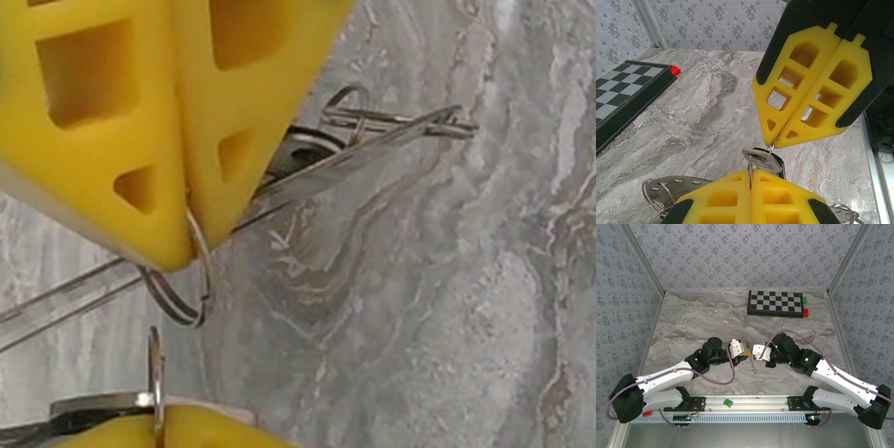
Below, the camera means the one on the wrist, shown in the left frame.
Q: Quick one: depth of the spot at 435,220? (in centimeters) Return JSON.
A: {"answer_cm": 39.3}
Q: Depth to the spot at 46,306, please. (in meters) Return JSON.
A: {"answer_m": 0.289}
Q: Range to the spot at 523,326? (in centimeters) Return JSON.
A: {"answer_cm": 40.3}
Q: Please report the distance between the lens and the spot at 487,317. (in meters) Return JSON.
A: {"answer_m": 0.393}
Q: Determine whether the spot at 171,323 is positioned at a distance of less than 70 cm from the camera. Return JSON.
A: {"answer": true}
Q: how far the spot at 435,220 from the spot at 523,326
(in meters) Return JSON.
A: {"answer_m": 0.061}
